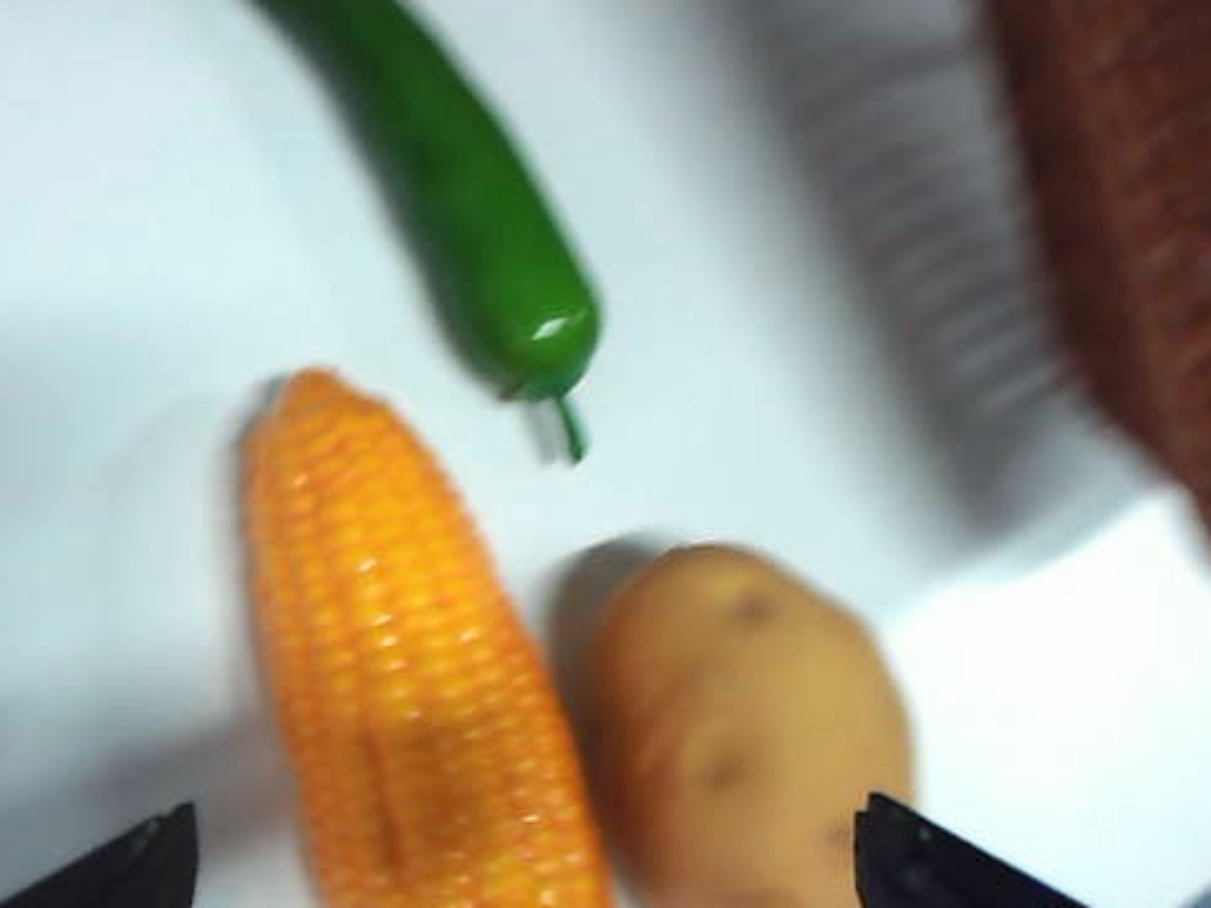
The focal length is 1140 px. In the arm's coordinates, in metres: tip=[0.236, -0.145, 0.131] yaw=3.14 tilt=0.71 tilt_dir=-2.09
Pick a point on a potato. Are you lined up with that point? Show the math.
Potato: at (750, 725)
Where the gripper would land if lowered vertically: (378, 858)
Error right in the image ≈ 0.067 m
Error up in the image ≈ 0.024 m
Image right, in the arm's axes = (cos(yaw), sin(yaw)) = (cos(3.14), sin(3.14)) = (-1.000, 0.002)
Image up, in the arm's axes = (-sin(yaw), cos(yaw)) = (-0.002, -1.000)
Move = error right × image right + error up × image up = 0.067 × (-1.000, 0.002) + 0.024 × (-0.002, -1.000) = (-0.067, -0.024) m
Goal = tip + move = (0.236, -0.145) + (-0.067, -0.024) = (0.169, -0.169) m
Distance to move = √((-0.067)² + (-0.024)²) = 0.071 m
Lined up (within 0.02 m)? 0.071 ≥ 0.02, so no
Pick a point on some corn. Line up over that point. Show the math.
Corn: at (430, 745)
Where the gripper would land if lowered vertically: (378, 858)
Error right in the image ≈ 0.007 m
Error up in the image ≈ 0.019 m
Image right, in the arm's axes = (cos(yaw), sin(yaw)) = (cos(3.14), sin(3.14)) = (-1.000, 0.002)
Image up, in the arm's axes = (-sin(yaw), cos(yaw)) = (-0.002, -1.000)
Move = error right × image right + error up × image up = 0.007 × (-1.000, 0.002) + 0.019 × (-0.002, -1.000) = (-0.007, -0.019) m
Goal = tip + move = (0.236, -0.145) + (-0.007, -0.019) = (0.229, -0.164) m
Distance to move = √((-0.007)² + (-0.019)²) = 0.02025 m
Lined up already (within 0.02 m)? 0.02025 ≥ 0.02, so no
